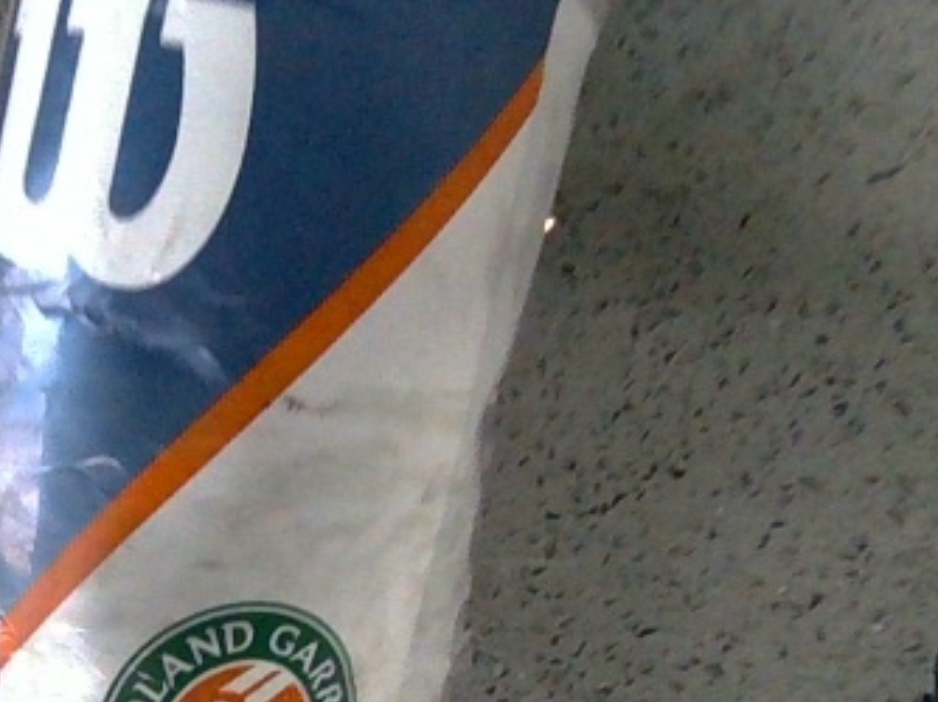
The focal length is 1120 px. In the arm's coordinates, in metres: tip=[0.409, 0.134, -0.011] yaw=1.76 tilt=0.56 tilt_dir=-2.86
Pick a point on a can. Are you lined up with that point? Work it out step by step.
Can: at (301, 46)
Going straight down, the gripper lands at: (435, 593)
Offset right in the image ~ -0.015 m
Offset up in the image ~ 0.057 m
Image right, in the arm's axes = (cos(yaw), sin(yaw)) = (cos(1.76), sin(1.76)) = (-0.188, 0.982)
Image up, in the arm's axes = (-sin(yaw), cos(yaw)) = (-0.982, -0.188)
Move = offset right * image right + offset up * image up = -0.015 * (-0.188, 0.982) + 0.057 * (-0.982, -0.188) = (-0.053, -0.025) m
Target = tip + move = (0.409, 0.134) + (-0.053, -0.025) = (0.356, 0.109) m
Length of the move = sqrt((-0.053)**2 + (-0.025)**2) = 0.059 m
Lined up (within 0.02 m)? 0.059 >= 0.02, so no
